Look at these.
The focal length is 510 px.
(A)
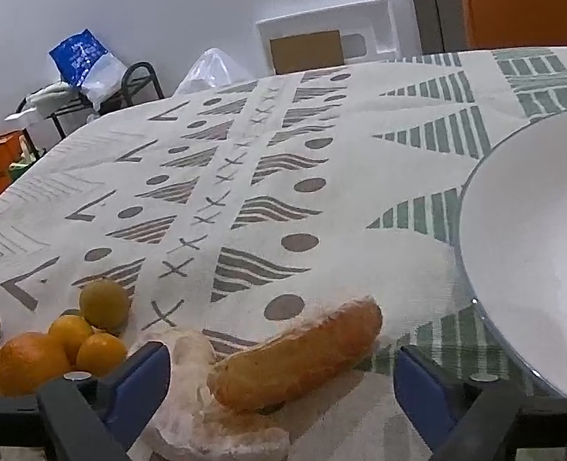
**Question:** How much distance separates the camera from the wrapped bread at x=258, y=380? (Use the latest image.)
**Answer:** 0.176 m.

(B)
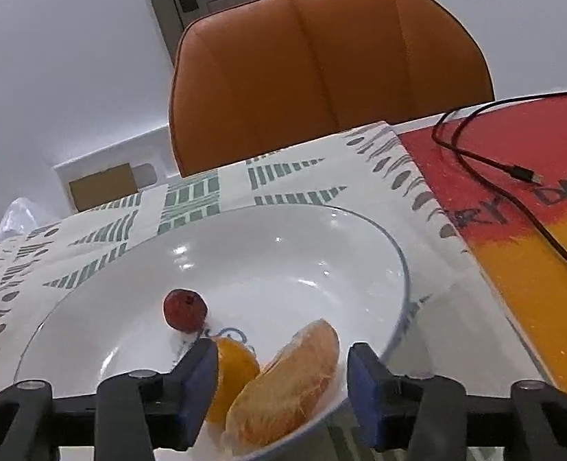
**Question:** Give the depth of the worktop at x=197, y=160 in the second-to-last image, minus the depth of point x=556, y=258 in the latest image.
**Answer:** 0.117 m.

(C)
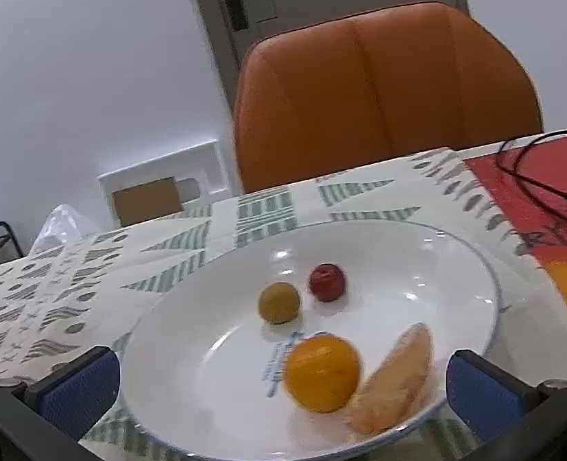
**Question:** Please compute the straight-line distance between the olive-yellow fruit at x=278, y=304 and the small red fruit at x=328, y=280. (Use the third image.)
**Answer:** 0.035 m.

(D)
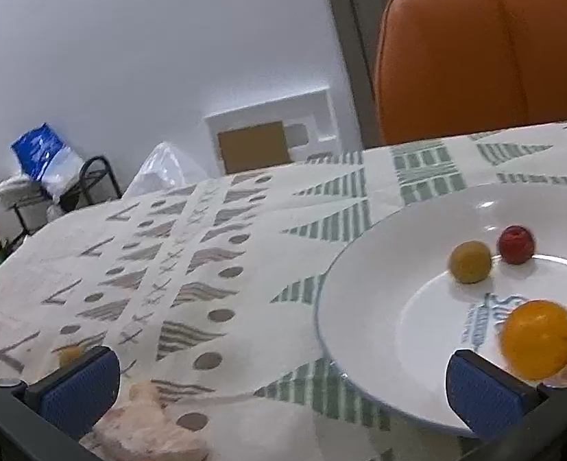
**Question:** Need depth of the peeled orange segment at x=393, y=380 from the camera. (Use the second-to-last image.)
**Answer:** 0.216 m.

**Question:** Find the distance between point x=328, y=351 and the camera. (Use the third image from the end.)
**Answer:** 0.211 m.

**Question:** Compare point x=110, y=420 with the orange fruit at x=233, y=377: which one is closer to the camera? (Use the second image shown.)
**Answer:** Point x=110, y=420.

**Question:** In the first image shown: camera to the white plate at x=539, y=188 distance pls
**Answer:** 0.215 m.

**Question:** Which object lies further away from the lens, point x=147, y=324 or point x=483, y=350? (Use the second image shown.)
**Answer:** Point x=147, y=324.

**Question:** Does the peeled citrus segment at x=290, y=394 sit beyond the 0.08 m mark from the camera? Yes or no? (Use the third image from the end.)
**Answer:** Yes.

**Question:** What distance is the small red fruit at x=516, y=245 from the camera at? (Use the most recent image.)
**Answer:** 0.295 m.

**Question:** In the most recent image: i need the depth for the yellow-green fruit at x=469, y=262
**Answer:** 0.295 m.

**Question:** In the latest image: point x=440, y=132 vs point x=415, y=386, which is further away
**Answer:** Point x=440, y=132.

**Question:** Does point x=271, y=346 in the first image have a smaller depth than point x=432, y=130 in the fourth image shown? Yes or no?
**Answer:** Yes.

